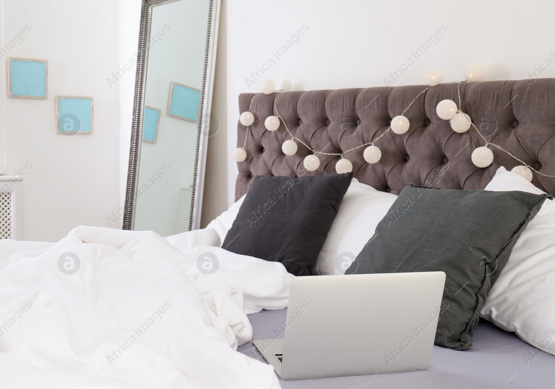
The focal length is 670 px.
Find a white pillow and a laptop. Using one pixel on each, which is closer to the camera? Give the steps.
White pillow: pixel (352, 227), depth ≈ 170.8 cm
Laptop: pixel (356, 325), depth ≈ 119.3 cm
Comparison: 119.3 < 170.8
Closer to the camera: laptop
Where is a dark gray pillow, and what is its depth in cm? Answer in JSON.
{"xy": [450, 246], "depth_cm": 137.0}
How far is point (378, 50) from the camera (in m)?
1.92
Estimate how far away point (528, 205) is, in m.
1.37
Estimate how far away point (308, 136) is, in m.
2.05
